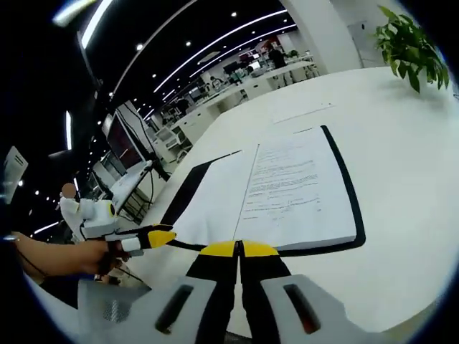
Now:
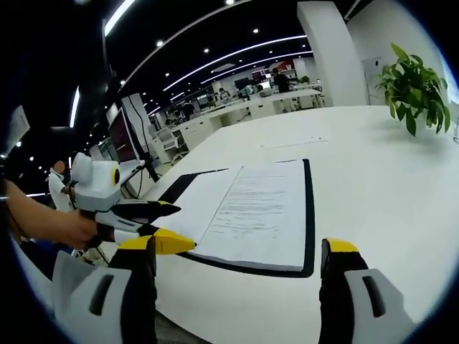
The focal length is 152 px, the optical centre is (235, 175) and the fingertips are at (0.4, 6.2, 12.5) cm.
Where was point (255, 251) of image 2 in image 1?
[302, 230]
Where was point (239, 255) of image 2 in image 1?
[284, 238]
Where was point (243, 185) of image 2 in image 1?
[266, 163]
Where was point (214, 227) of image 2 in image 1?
[247, 213]
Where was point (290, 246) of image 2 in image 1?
[339, 216]
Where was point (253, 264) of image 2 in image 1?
[302, 244]
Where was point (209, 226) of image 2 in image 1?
[240, 213]
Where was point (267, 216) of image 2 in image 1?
[303, 188]
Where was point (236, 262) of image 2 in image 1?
[283, 247]
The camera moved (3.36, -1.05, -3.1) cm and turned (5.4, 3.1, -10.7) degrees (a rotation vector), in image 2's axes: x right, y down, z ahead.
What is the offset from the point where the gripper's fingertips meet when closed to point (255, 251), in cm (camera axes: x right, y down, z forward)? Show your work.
Match in image 1: (302, 230)
Lens distortion: too large to triangulate
Estimated depth ≈ 20.8 cm
Right of the camera ≈ 3.1 cm
Down from the camera ≈ 11.6 cm
Offset = (right, down, depth) - fingertips = (3.1, 11.6, 20.8) - (0.4, 6.2, 12.5) = (2.7, 5.4, 8.3) cm
Would closing now pinch that exact spot? no
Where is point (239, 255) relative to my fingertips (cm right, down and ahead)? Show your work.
Match in image 1: (284, 238)
Lens distortion: too large to triangulate
Estimated depth ≈ 21.1 cm
Right of the camera ≈ 0.6 cm
Down from the camera ≈ 12.3 cm
Offset = (right, down, depth) - fingertips = (0.6, 12.3, 21.1) - (0.4, 6.2, 12.5) = (0.2, 6.1, 8.6) cm
Would closing now pinch that exact spot? no
